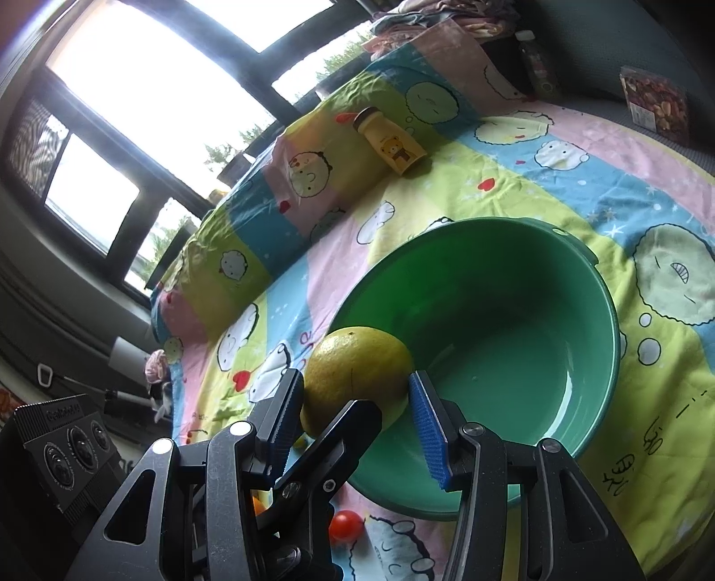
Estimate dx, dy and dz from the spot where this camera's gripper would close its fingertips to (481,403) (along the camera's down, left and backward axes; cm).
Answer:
(3.7, -9.4, -5.4)

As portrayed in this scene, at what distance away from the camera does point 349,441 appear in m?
0.091

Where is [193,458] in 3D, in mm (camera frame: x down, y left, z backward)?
(45, 48, -63)

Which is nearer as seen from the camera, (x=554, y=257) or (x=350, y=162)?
(x=554, y=257)

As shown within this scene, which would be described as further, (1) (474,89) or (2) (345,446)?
(1) (474,89)

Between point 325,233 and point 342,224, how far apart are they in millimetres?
52

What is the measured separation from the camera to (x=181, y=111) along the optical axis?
823 millimetres

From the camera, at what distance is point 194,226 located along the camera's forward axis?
1148 mm

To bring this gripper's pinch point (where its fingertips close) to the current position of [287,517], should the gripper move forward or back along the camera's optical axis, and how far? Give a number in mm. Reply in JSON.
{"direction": "back", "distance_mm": 65}

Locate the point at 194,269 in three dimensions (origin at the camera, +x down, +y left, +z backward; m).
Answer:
(-0.090, 0.400, -0.599)

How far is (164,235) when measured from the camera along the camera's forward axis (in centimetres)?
112.7

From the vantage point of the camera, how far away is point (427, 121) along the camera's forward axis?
0.437 metres

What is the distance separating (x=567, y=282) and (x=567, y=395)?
0.242 feet

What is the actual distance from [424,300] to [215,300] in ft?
1.801

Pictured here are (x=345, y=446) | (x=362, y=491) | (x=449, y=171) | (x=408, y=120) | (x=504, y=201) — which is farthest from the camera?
(x=408, y=120)

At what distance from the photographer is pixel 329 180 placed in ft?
1.622

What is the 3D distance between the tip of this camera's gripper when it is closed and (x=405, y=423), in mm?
101

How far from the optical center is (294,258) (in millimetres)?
552

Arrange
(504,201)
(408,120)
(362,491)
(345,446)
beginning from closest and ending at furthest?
(345,446) < (362,491) < (504,201) < (408,120)

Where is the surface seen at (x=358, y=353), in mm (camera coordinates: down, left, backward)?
(20, -1, -117)

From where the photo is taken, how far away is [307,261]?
0.500 metres

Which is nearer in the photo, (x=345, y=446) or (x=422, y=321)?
(x=345, y=446)

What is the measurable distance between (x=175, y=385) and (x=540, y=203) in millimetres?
848

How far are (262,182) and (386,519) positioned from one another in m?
0.602

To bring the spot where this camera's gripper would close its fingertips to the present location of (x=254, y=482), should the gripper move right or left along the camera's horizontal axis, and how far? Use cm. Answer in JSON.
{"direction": "left", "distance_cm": 3.0}

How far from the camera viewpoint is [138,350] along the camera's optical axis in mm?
1001

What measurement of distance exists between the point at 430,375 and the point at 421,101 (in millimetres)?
505
